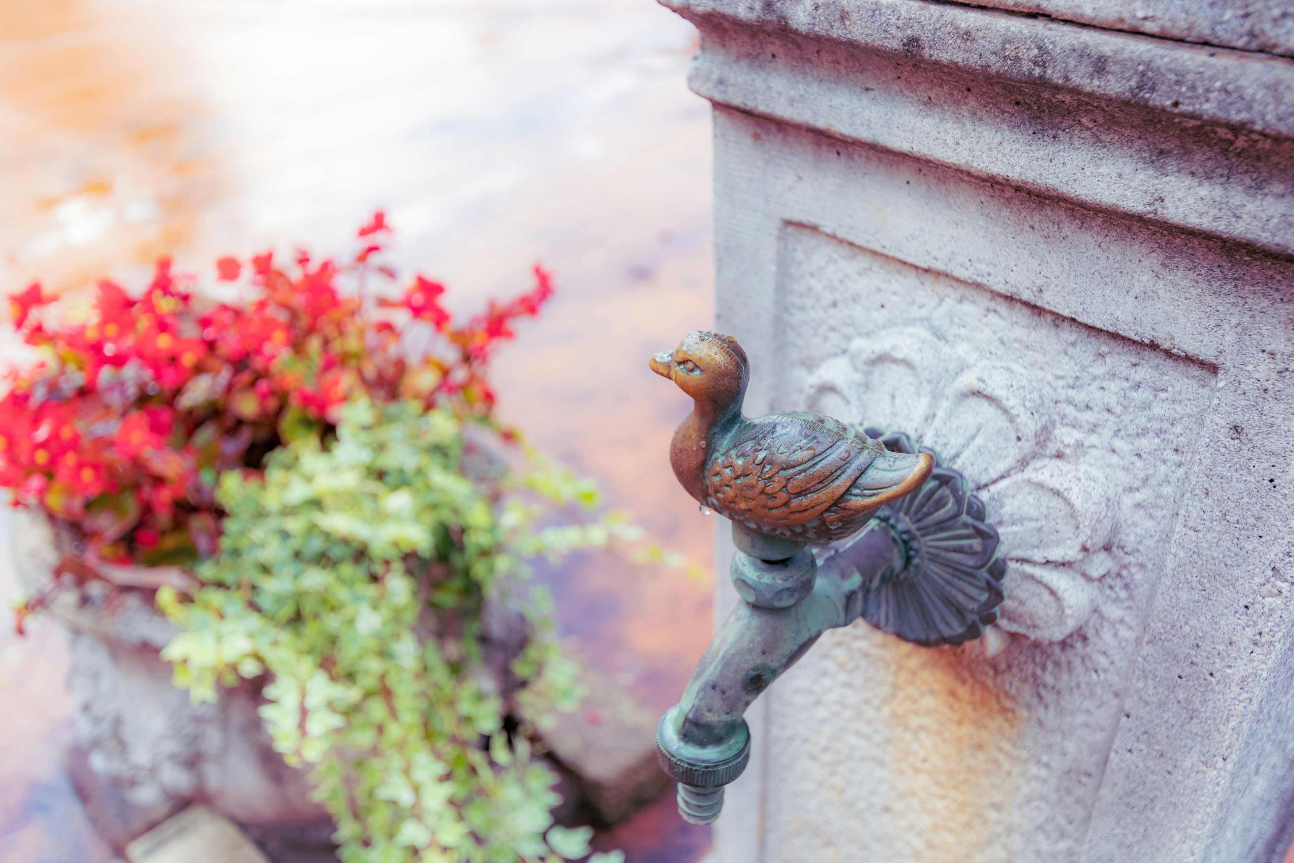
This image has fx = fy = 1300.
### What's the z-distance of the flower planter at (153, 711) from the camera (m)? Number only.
1.014

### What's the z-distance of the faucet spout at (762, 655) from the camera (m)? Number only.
0.502

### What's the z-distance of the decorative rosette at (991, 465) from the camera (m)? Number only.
0.517

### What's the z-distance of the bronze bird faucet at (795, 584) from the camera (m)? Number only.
0.487

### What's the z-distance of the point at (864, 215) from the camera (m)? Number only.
0.532

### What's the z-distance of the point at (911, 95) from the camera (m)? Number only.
0.476

